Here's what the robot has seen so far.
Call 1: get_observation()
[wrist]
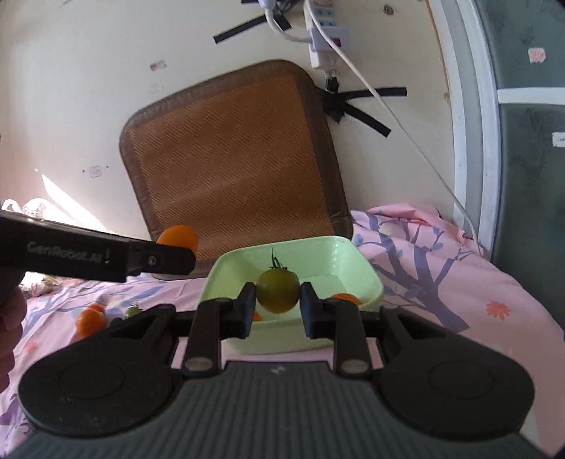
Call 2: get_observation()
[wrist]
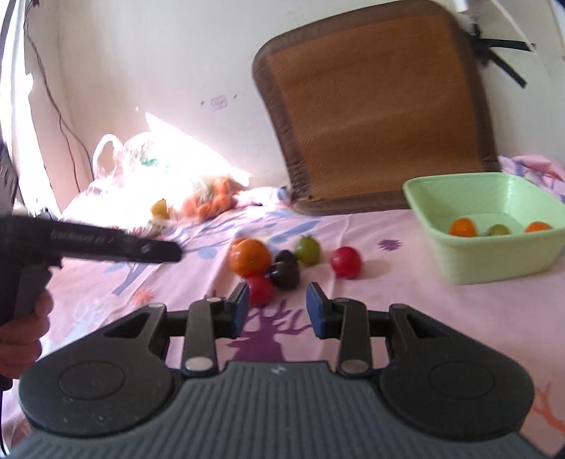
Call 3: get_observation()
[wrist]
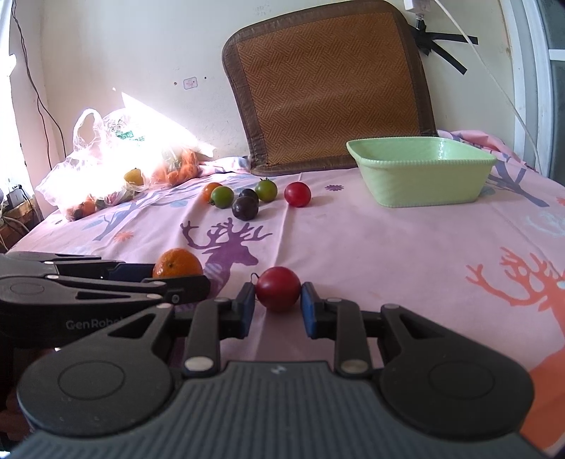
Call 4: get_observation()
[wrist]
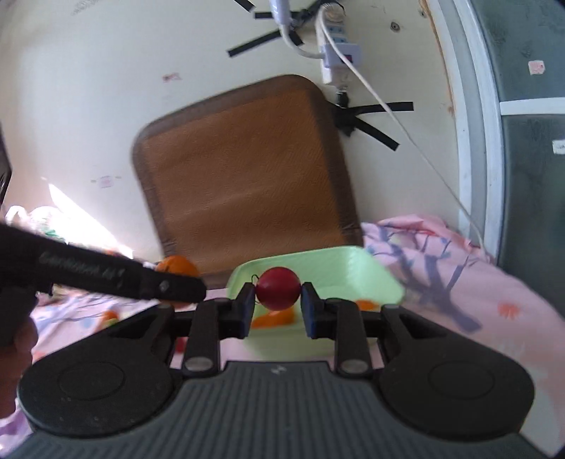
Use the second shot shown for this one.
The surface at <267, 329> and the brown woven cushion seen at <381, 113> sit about 0.367 m from each other.
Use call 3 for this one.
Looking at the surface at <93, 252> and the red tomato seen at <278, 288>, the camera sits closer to the red tomato seen at <278, 288>.
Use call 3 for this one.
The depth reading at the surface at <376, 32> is 0.374 m.
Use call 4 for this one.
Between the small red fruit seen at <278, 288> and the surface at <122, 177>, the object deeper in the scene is the surface at <122, 177>.
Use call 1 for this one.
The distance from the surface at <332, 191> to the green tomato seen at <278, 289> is 0.340 m.
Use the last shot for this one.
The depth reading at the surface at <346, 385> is 0.049 m.
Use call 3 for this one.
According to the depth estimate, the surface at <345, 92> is 0.447 m from the camera.
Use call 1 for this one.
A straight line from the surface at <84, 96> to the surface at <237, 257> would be 0.500 m long.
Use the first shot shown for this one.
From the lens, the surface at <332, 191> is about 0.448 m away.
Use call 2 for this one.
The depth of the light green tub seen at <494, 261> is 0.153 m.
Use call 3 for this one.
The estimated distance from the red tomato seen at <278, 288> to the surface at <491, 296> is 0.145 m.
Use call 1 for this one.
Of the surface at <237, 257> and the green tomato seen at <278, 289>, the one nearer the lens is the green tomato seen at <278, 289>.
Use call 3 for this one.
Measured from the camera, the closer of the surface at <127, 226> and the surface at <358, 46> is the surface at <127, 226>.
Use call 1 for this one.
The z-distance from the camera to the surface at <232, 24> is 0.369 m.
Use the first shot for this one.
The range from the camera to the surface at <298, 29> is 0.370 m.
